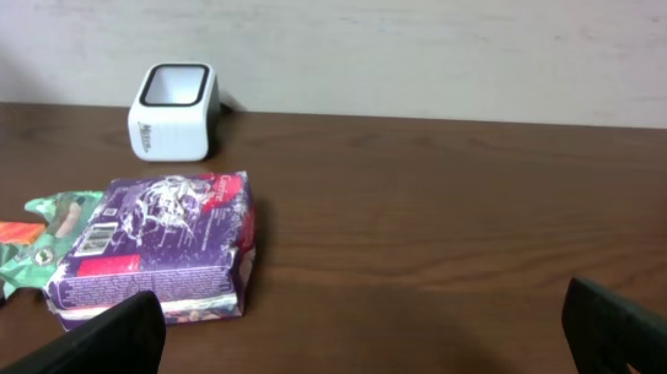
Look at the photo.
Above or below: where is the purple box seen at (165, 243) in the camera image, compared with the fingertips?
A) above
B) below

A

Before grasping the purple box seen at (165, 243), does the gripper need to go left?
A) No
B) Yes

B

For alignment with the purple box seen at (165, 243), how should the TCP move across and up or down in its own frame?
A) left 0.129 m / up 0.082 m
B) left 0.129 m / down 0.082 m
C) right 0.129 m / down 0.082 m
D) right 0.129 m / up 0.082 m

B

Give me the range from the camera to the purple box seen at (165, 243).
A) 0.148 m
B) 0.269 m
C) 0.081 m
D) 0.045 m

B

